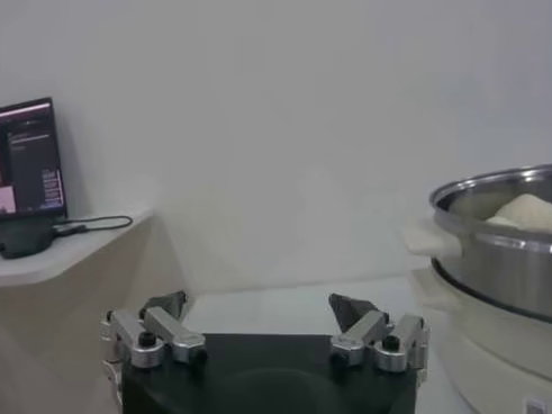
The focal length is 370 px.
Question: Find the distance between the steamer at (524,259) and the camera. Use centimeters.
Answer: roughly 30.6 centimeters

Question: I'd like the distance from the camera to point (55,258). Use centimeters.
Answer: roughly 48.4 centimeters

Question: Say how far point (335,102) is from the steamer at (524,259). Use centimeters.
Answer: roughly 46.3 centimeters

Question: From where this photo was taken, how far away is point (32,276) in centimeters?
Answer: roughly 44.0 centimeters

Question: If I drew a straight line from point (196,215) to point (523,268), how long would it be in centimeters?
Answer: roughly 58.2 centimeters

